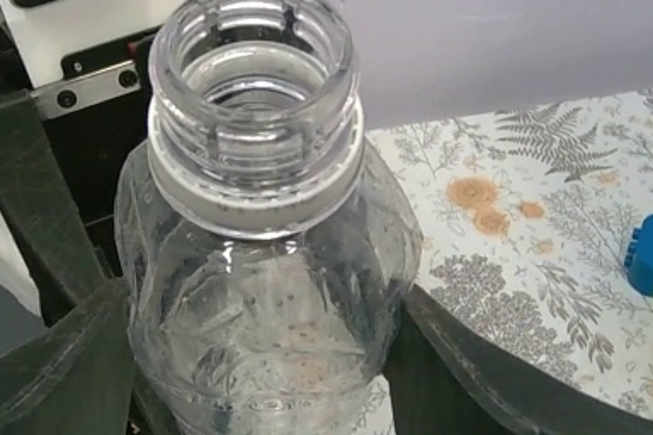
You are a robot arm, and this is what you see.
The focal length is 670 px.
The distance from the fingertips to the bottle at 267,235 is 0.044 m.
